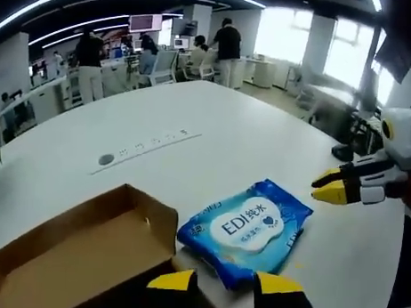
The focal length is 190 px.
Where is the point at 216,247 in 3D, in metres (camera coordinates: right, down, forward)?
(0.010, 0.106, 0.196)

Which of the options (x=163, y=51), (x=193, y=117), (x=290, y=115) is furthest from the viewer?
(x=163, y=51)

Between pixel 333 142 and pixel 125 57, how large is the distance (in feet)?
16.53

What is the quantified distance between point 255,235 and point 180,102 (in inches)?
23.95

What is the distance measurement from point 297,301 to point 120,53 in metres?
5.55

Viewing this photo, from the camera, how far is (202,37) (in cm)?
267.5

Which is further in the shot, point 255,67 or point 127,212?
point 255,67

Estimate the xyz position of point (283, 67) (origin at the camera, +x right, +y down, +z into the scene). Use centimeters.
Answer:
(178.9, -219.6, 395.0)

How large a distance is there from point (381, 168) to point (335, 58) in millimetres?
4285

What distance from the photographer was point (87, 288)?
0.342 feet

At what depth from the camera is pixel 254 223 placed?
225mm

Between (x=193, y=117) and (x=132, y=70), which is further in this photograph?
(x=132, y=70)

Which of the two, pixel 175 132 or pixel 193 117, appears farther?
pixel 193 117

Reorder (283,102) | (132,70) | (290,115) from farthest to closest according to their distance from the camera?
(283,102) > (132,70) > (290,115)

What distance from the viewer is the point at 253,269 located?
0.17 m

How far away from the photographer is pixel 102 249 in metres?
0.17

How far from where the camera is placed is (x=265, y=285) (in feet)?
0.26

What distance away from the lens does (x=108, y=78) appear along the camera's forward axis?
2.34 meters

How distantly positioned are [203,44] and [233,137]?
111.95 inches

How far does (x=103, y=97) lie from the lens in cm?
238.4

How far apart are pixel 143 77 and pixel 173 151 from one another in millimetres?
2337

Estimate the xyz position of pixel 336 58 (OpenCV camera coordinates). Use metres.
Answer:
(2.648, -2.222, 2.908)

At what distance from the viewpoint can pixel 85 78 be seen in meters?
1.99
